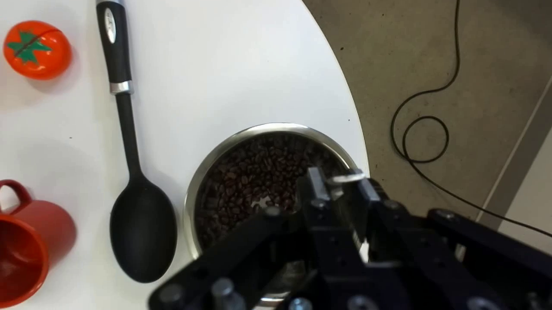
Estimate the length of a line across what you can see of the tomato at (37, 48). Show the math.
Physical size ~ 5.8 cm
Edges: (27, 77), (48, 23)
Size in pixels = sqrt((48 - 27)**2 + (77 - 23)**2) = 58 px
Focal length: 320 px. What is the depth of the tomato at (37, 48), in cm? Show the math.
Depth = focal length * physical size / size in pixels = 320 * 5.8 / 58 = 32.0 cm
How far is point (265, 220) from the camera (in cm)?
11.5
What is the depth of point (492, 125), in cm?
132.1
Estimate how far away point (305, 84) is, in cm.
40.1
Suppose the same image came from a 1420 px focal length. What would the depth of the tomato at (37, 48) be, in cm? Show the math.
Depth = focal length * physical size / size in pixels = 1420 * 5.8 / 58 = 142.0 cm
